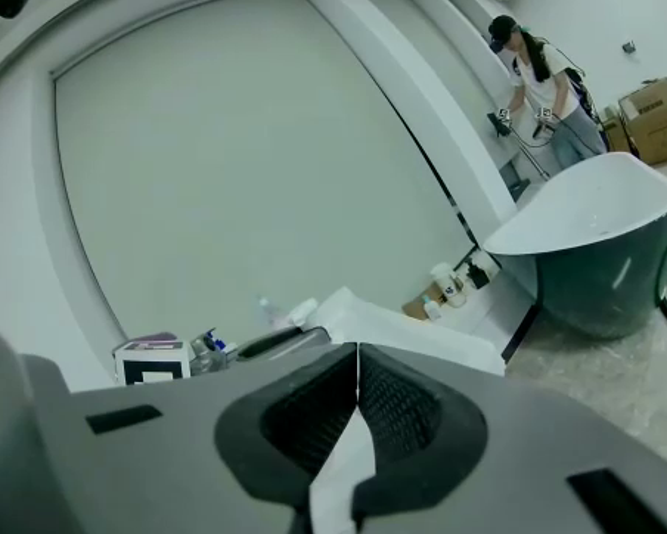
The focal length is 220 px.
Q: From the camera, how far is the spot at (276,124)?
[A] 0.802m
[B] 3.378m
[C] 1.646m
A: [A]
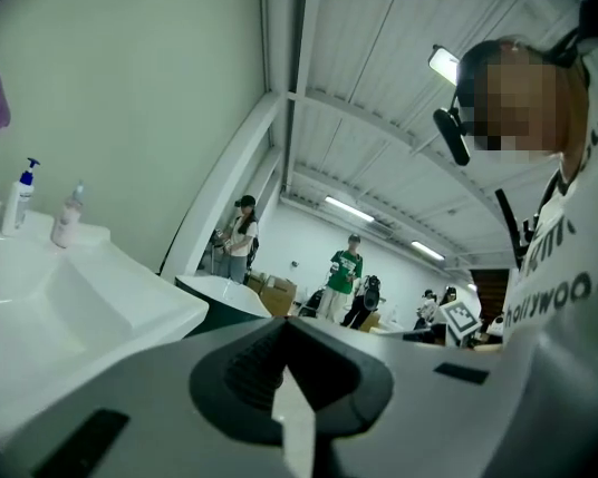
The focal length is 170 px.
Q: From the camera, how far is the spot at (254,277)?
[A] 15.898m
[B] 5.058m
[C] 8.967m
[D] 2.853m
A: [D]
